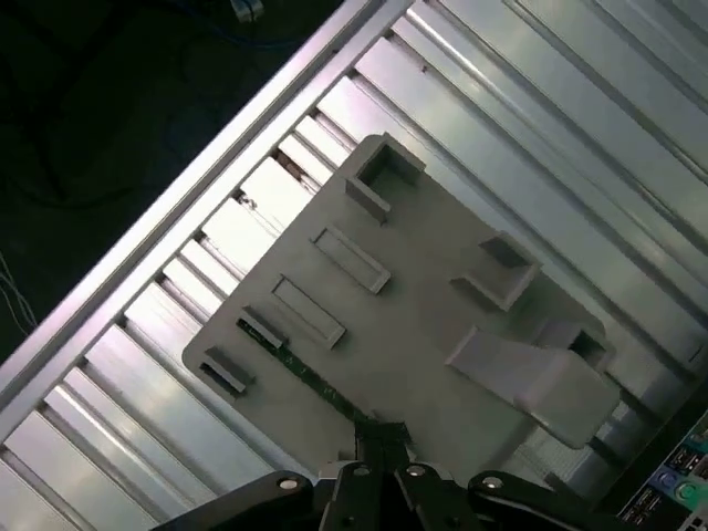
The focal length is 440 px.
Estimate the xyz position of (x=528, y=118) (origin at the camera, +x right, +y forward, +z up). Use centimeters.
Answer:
(12.7, 31.5, 11.1)

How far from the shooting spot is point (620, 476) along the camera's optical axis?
0.287 m

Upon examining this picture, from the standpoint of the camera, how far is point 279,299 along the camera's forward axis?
11.35 inches

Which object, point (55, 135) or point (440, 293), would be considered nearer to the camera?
point (440, 293)

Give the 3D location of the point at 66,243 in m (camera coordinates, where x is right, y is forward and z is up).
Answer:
(-0.732, 1.114, 0.072)

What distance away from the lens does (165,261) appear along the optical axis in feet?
1.004

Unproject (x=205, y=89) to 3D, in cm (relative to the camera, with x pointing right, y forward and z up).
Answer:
(-38.2, 113.4, 47.6)

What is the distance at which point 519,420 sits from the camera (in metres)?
0.300

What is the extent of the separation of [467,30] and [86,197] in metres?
1.108

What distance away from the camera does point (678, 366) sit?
309 millimetres

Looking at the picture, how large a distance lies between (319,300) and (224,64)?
3.472ft

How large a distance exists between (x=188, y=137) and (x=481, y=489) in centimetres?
118.4

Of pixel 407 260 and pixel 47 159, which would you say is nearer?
pixel 407 260

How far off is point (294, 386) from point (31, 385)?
184 mm

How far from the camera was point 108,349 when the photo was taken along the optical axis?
0.303 m

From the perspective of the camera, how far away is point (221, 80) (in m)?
1.136

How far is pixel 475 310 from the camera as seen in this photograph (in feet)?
0.982

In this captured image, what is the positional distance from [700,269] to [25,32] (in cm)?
149.5

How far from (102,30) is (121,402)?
1203mm

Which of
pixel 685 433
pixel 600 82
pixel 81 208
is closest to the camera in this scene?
pixel 685 433

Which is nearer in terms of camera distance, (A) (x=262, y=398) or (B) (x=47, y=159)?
(A) (x=262, y=398)

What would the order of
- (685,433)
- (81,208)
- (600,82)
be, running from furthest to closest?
1. (81,208)
2. (600,82)
3. (685,433)

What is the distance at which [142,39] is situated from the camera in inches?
44.68
